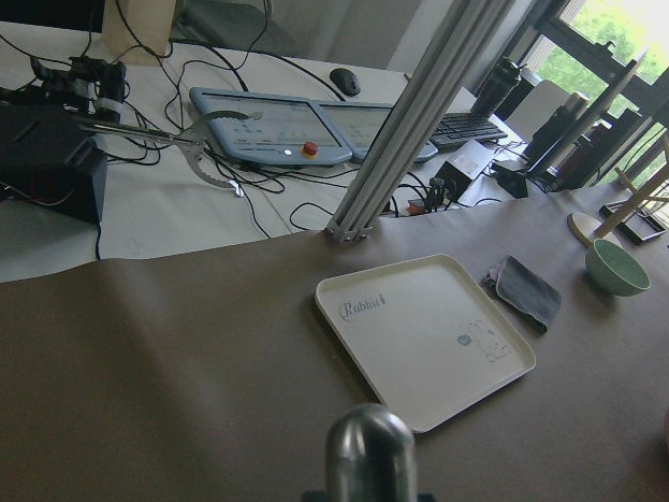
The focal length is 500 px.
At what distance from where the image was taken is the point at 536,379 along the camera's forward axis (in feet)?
2.290

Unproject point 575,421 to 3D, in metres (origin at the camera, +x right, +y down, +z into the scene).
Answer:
(0.329, 0.234, 0.681)

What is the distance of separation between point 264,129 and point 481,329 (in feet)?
1.667

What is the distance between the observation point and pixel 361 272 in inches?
26.16

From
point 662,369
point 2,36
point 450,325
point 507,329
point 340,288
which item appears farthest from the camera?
point 662,369

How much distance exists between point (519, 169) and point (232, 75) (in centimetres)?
72.0

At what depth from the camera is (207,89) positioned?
0.911 metres

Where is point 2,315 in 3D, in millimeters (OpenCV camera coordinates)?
(-290, 56, 434)

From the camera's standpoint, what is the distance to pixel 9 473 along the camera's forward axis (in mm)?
369

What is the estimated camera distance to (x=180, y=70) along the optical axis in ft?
3.114

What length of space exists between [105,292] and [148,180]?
273 mm

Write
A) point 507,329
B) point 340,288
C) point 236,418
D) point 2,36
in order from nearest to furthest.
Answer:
point 236,418
point 340,288
point 507,329
point 2,36

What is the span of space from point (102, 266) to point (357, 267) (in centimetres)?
31.5

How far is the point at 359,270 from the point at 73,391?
1.213 feet

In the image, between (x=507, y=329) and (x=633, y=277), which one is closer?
(x=507, y=329)

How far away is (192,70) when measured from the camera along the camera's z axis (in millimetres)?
966

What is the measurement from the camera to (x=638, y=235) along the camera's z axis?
45.29 inches

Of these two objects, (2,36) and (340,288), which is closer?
(340,288)

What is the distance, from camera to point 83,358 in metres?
0.443

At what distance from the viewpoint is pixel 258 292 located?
0.573 meters

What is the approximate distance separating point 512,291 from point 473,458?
309 mm

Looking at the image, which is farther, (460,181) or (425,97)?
(460,181)

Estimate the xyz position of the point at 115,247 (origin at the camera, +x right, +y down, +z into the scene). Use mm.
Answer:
(-267, -4, 609)
